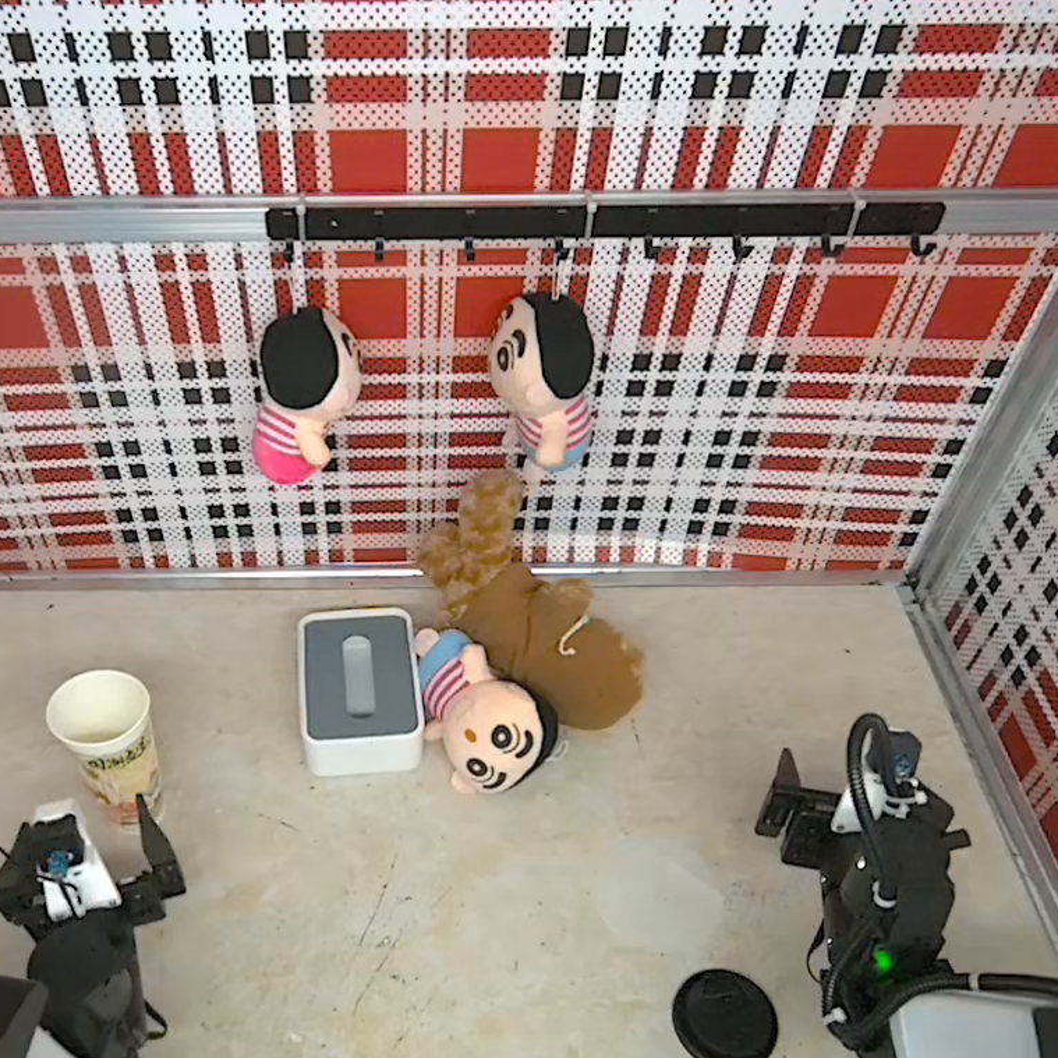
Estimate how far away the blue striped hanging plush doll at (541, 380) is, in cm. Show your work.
Actual size: about 16.1 cm
Endpoints: (541, 292), (541, 467)
Size in pixels = 467 - 292 = 175 px
Focal length: about 1020 px
Distance = focal length * actual size / size in pixels = 1020 * 16.1 / 175 = 93.8 cm
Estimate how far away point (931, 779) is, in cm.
105.6
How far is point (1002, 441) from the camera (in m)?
1.08
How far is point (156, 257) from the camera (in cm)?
96.8
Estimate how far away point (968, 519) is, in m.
1.17
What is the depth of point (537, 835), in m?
1.02
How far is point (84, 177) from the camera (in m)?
0.91
